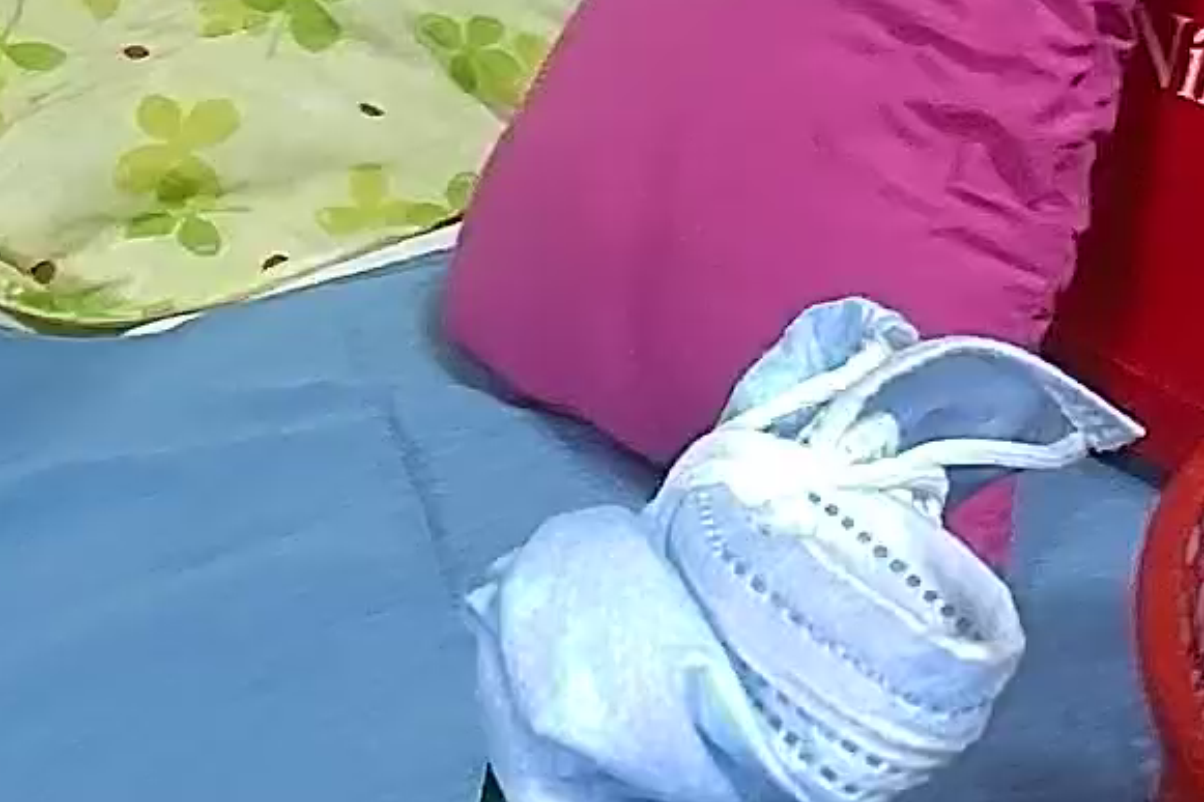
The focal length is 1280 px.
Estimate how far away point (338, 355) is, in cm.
72.6
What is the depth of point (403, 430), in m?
0.637
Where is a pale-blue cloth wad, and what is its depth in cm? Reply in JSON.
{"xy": [740, 626], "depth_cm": 9.1}
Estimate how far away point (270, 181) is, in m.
0.919
